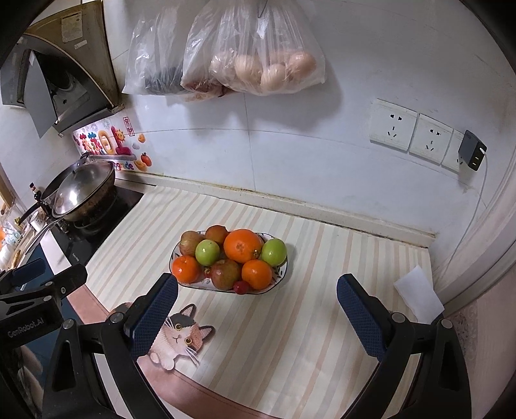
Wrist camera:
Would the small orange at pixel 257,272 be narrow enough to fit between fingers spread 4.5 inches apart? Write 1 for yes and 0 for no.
1
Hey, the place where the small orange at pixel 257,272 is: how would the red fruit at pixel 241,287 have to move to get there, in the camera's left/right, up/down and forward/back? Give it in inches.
right: 1.2 inches, up: 1.2 inches and forward: 0.1 inches
